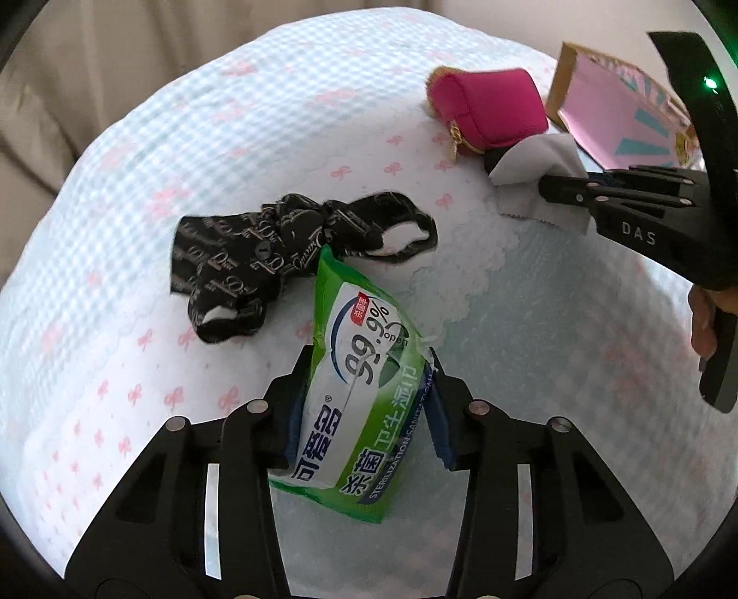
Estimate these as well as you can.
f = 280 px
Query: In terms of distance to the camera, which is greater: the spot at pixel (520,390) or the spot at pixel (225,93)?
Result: the spot at pixel (225,93)
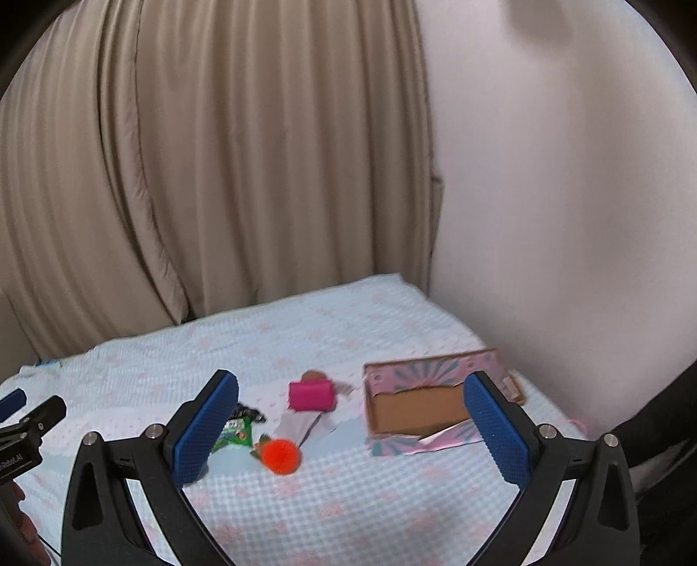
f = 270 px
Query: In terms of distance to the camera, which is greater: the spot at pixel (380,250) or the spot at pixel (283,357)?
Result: the spot at pixel (380,250)
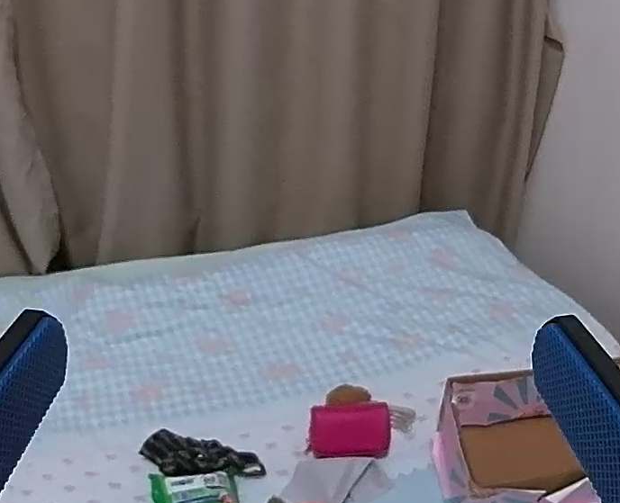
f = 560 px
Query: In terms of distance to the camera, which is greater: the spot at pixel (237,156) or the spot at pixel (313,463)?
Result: the spot at pixel (237,156)
